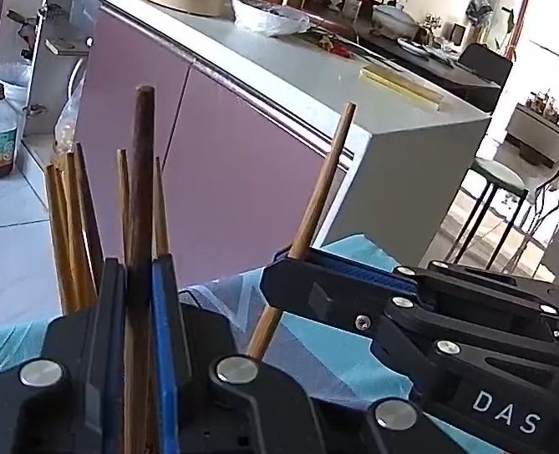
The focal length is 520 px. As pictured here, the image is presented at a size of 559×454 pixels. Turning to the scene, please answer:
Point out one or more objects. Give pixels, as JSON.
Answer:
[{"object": "dark brown chopstick", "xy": [143, 187]}]

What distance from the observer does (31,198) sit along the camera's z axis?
1.641 metres

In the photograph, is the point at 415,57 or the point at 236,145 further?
the point at 415,57

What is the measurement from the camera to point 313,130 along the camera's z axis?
89.5 centimetres

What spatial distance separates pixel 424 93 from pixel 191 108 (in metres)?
0.588

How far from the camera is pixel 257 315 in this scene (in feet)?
1.671

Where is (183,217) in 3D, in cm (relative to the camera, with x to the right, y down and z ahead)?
(-22.0, -2.2, 116.8)

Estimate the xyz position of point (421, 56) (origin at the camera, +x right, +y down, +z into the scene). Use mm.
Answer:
(723, -780, 2338)

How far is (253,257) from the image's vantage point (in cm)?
103.7

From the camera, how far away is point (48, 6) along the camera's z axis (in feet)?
4.988

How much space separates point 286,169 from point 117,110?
60.1 centimetres

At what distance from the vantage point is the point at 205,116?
106.4cm

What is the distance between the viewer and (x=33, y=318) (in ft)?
4.101

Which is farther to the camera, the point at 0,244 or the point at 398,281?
the point at 0,244

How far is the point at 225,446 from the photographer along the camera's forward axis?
74 mm

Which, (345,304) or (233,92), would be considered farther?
(233,92)

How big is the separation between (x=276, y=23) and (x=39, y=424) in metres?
1.215
